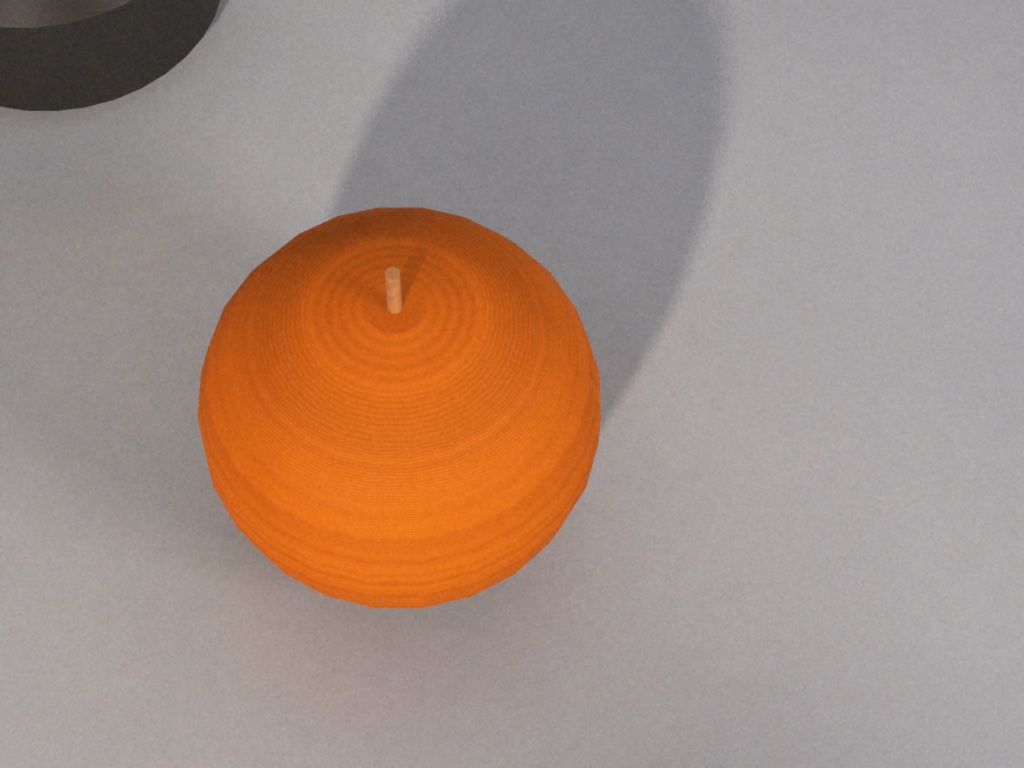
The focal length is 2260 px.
depth reading for pixel (382,555)	37.9 centimetres.
depth reading for pixel (431,547)	37.9 centimetres.
pixel (428,488) observed depth	37.2 centimetres.
